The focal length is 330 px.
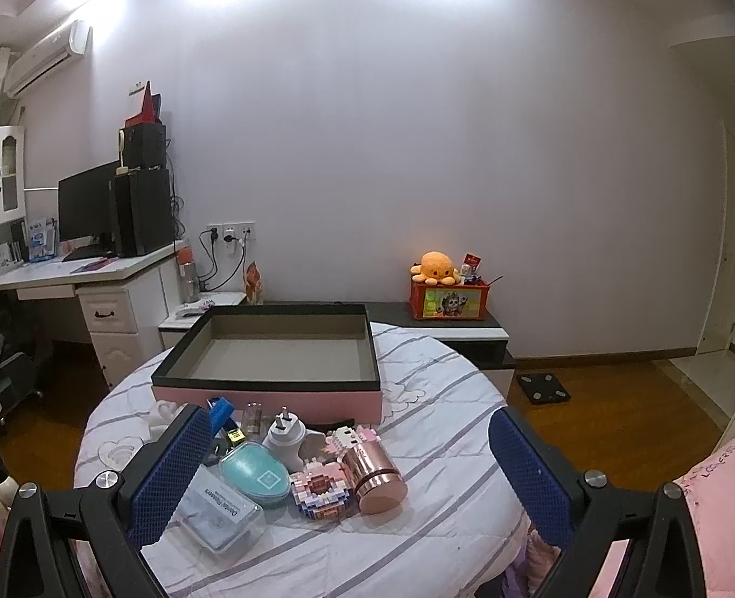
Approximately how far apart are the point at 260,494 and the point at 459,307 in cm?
127.6

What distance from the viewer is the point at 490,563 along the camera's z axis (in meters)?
0.195

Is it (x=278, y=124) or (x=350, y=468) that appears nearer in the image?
(x=350, y=468)

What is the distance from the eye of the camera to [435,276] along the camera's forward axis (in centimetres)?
137.3

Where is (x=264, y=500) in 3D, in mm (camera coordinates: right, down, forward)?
(-86, 170, 235)

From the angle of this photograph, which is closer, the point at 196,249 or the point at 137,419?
the point at 137,419

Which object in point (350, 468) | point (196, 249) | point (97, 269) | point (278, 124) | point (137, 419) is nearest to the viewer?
point (350, 468)

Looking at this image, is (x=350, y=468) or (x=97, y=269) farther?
(x=97, y=269)

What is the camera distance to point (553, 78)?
125.3 centimetres

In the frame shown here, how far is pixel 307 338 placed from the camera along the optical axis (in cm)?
56.0

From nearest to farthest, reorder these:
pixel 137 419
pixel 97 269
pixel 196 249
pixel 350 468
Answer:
1. pixel 350 468
2. pixel 137 419
3. pixel 97 269
4. pixel 196 249

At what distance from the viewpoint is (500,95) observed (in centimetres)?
129.9

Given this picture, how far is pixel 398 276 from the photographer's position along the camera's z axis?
5.198 ft

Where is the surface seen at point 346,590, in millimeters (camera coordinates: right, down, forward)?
(-12, 214, 175)

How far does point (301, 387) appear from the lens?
1.142ft

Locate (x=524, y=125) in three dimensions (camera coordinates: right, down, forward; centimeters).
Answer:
(78.3, -85.6, 134.7)

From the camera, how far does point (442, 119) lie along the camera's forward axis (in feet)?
4.405

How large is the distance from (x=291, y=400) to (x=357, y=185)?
49.36 inches

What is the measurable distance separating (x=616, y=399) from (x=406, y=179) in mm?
1670

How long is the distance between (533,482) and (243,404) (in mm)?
341

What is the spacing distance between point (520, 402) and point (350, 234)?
3.831ft

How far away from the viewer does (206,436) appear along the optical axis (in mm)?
94

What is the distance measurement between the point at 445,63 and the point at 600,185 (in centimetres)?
104.8
